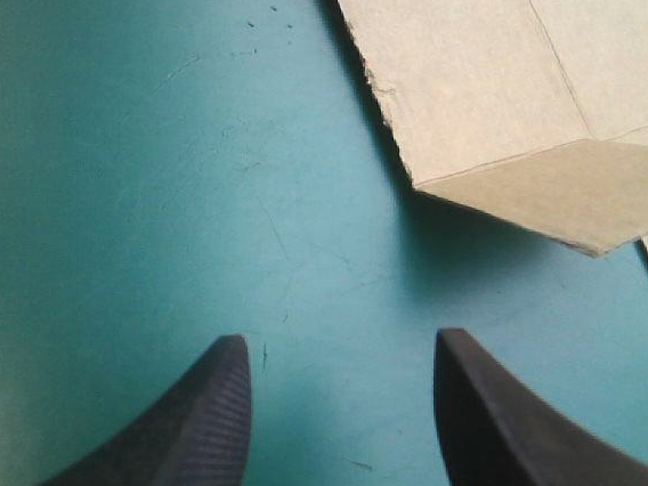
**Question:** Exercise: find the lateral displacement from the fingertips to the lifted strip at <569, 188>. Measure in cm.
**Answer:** 8.0cm to the right

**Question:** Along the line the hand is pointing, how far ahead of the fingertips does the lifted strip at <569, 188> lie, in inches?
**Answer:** 3.5in

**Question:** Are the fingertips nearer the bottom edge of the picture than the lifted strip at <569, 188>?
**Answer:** yes

